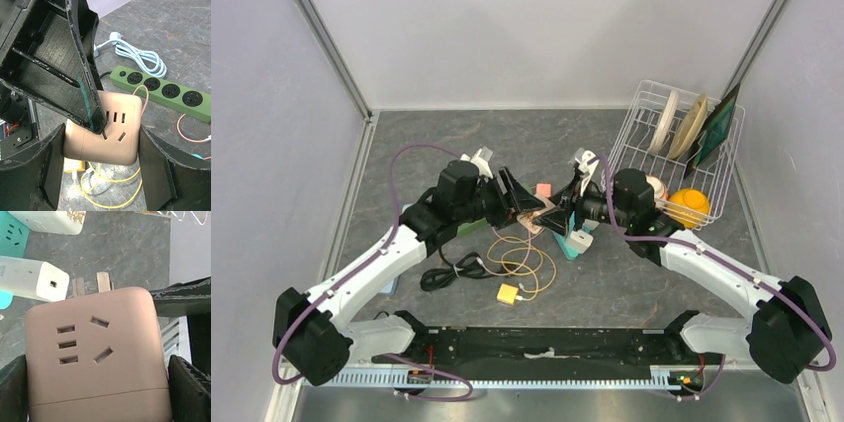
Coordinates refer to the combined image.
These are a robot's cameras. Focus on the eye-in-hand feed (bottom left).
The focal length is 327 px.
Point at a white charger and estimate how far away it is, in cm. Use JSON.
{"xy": [26, 278], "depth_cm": 28.5}
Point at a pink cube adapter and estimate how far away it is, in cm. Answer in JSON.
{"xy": [96, 360], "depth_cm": 12.6}
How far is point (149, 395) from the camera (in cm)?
12.0
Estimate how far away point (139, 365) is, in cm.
12.3
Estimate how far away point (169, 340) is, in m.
0.795
